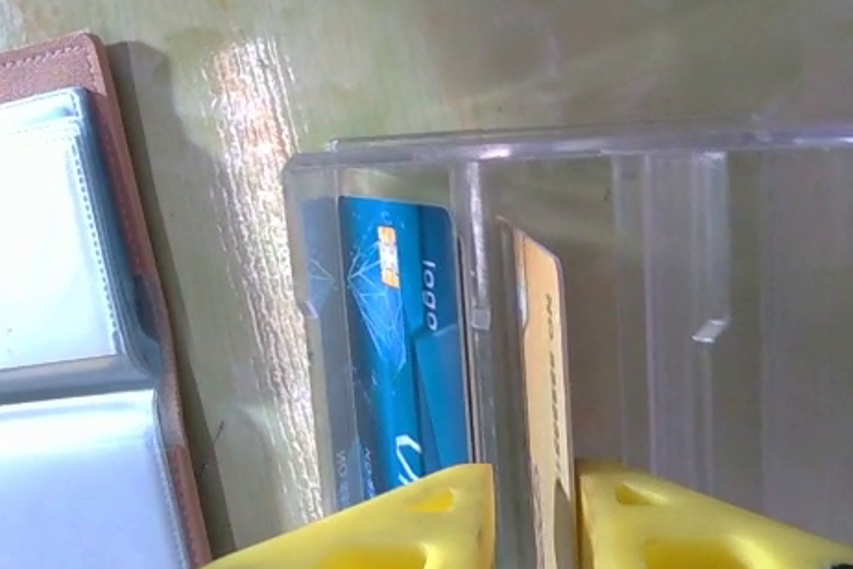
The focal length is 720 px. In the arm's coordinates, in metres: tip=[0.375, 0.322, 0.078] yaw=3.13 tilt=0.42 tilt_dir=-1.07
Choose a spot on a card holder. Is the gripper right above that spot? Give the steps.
Card holder: pixel (17, 361)
Spot straight below the gripper: (591, 367)
Error right in the image ≈ -0.138 m
Error up in the image ≈ -0.002 m
Image right, in the arm's axes = (cos(yaw), sin(yaw)) = (cos(3.13), sin(3.13)) = (-1.000, 0.012)
Image up, in the arm's axes = (-sin(yaw), cos(yaw)) = (-0.012, -1.000)
Move = error right × image right + error up × image up = -0.138 × (-1.000, 0.012) + (-0.002) × (-0.012, -1.000) = (0.138, 0.000) m
New position = tip + move = (0.375, 0.322) + (0.138, 0.000) = (0.513, 0.322) m
Distance to move = √(0.138² + 0.000²) = 0.138 m
Lined up (within 0.02 m)? 0.138 ≥ 0.02, so no
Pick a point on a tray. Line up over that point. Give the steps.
Tray: pixel (756, 139)
Spot straight below the gripper: (591, 367)
Error right in the image ≈ 0.033 m
Error up in the image ≈ 0.046 m
Image right, in the arm's axes = (cos(yaw), sin(yaw)) = (cos(3.13), sin(3.13)) = (-1.000, 0.012)
Image up, in the arm's axes = (-sin(yaw), cos(yaw)) = (-0.012, -1.000)
Move = error right × image right + error up × image up = 0.033 × (-1.000, 0.012) + 0.046 × (-0.012, -1.000) = (-0.034, -0.046) m
New position = tip + move = (0.375, 0.322) + (-0.034, -0.046) = (0.341, 0.276) m
Distance to move = √((-0.034)² + (-0.046)²) = 0.057 m
Lined up before moving (within 0.02 m)? 0.057 ≥ 0.02, so no
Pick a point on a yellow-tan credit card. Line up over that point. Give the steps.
Yellow-tan credit card: pixel (547, 361)
Spot straight below the gripper: (591, 367)
Error right in the image ≈ 0.002 m
Error up in the image ≈ 0.017 m
Image right, in the arm's axes = (cos(yaw), sin(yaw)) = (cos(3.13), sin(3.13)) = (-1.000, 0.012)
Image up, in the arm's axes = (-sin(yaw), cos(yaw)) = (-0.012, -1.000)
Move = error right × image right + error up × image up = 0.002 × (-1.000, 0.012) + 0.017 × (-0.012, -1.000) = (-0.002, -0.017) m
New position = tip + move = (0.375, 0.322) + (-0.002, -0.017) = (0.373, 0.305) m
Distance to move = √((-0.002)² + (-0.017)²) = 0.017 m
Lined up before moving (within 0.02 m)? 0.017 < 0.02, so yes
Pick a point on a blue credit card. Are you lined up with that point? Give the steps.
Blue credit card: pixel (401, 344)
Spot straight below the gripper: (591, 367)
Error right in the image ≈ -0.031 m
Error up in the image ≈ 0.011 m
Image right, in the arm's axes = (cos(yaw), sin(yaw)) = (cos(3.13), sin(3.13)) = (-1.000, 0.012)
Image up, in the arm's axes = (-sin(yaw), cos(yaw)) = (-0.012, -1.000)
Move = error right × image right + error up × image up = -0.031 × (-1.000, 0.012) + 0.011 × (-0.012, -1.000) = (0.031, -0.011) m
New position = tip + move = (0.375, 0.322) + (0.031, -0.011) = (0.406, 0.311) m
Distance to move = √(0.031² + (-0.011)²) = 0.033 m
Lined up (within 0.02 m)? 0.033 ≥ 0.02, so no
